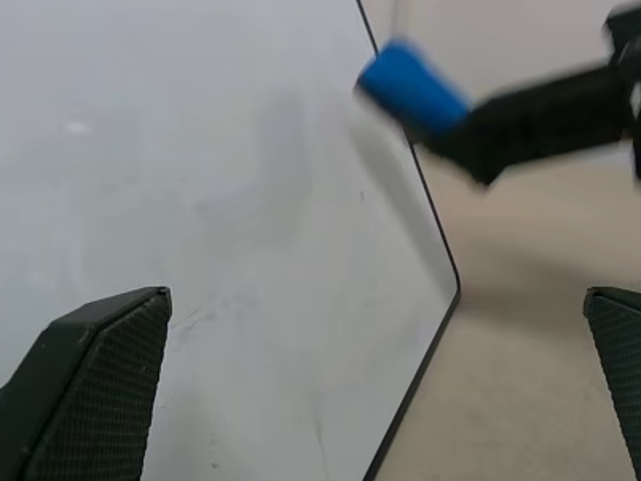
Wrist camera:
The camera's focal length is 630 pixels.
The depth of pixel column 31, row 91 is 14.8 cm.
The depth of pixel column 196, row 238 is 18.4 cm.
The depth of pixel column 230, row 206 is 20.1 cm.
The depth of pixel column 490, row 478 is 22.2 cm.
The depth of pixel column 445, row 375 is 28.3 cm.
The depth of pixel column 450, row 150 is 23.9 cm.
